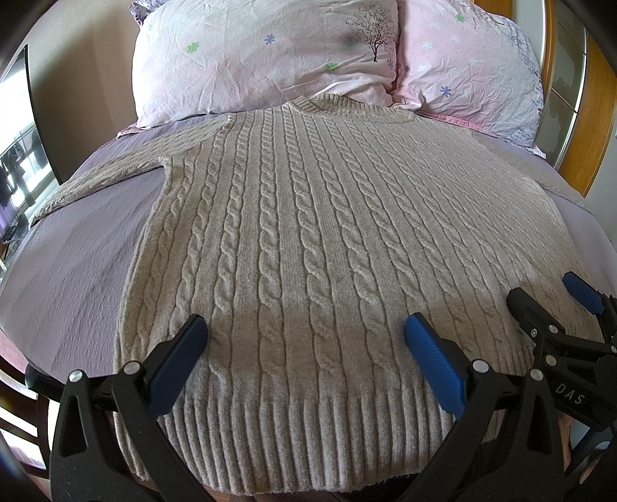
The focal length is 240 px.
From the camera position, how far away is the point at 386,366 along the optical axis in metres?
0.098

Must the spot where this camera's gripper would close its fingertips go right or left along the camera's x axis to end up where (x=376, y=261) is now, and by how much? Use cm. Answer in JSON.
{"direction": "right", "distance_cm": 4.3}

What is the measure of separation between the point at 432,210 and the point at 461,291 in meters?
0.078

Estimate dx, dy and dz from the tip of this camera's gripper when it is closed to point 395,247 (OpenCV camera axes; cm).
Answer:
(5.8, -3.9, 1.5)

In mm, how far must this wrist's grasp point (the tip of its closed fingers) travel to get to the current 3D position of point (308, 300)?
14

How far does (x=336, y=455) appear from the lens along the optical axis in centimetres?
7.2

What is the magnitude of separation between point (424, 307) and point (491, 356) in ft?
0.175

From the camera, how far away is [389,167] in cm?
21.4

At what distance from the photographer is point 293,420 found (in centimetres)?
8.3

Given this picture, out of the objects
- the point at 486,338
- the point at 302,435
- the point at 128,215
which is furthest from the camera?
the point at 128,215

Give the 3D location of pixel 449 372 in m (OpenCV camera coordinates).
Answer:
(0.050, 0.041, 0.064)

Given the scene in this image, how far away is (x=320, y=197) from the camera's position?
7.00 inches

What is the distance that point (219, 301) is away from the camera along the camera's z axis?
119 millimetres

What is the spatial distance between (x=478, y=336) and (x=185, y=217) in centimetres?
21.0

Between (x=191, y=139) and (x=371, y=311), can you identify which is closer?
(x=371, y=311)

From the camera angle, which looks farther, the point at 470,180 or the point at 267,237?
the point at 470,180

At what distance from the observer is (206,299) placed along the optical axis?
4.72 inches

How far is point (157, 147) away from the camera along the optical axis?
0.272m

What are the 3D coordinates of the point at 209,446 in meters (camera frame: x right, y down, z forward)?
(-0.042, 0.084, 0.072)

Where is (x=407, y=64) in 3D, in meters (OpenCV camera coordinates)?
(0.208, -0.387, 0.334)

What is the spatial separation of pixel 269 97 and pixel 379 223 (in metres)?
0.324

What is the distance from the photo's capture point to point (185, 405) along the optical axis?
0.273ft

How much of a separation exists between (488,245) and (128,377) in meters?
0.228

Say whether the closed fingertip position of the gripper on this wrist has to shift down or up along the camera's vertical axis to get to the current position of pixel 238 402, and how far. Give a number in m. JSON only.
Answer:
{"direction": "down", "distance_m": 0.030}

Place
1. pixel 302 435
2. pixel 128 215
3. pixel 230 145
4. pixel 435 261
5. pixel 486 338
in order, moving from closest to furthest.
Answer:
1. pixel 302 435
2. pixel 486 338
3. pixel 435 261
4. pixel 128 215
5. pixel 230 145

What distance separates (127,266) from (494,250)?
0.927ft
